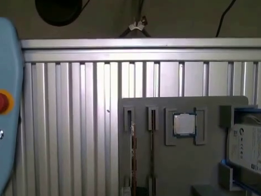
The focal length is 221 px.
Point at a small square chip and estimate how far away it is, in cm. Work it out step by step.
Pixel: (183, 124)
Edges: (184, 113), (184, 136)
Size in pixels = 136 − 113 = 23 px
Real size ≈ 3.5 cm
Depth = focal length × real size ÷ size in pixels = 221 × 3.5 ÷ 23 = 33.6 cm
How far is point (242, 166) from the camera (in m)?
0.307
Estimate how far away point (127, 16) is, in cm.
114.0
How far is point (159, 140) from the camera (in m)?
0.353
